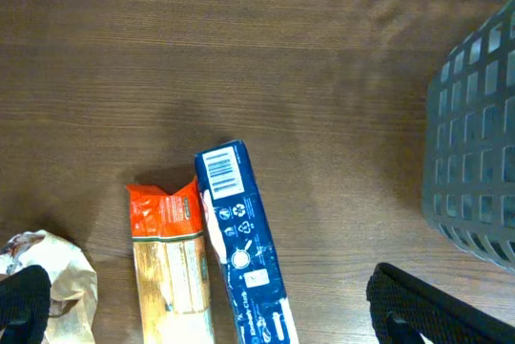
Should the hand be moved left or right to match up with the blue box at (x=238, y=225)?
right
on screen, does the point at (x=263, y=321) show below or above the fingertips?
below
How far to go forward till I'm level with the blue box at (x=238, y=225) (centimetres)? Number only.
17.2
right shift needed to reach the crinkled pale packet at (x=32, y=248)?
no
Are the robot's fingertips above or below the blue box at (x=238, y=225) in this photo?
below
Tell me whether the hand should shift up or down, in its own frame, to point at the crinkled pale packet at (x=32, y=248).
down
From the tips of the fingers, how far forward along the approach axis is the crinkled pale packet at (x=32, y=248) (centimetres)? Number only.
19.0
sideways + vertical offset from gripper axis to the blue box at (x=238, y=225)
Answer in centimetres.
right: 1.9, then down: 10.3
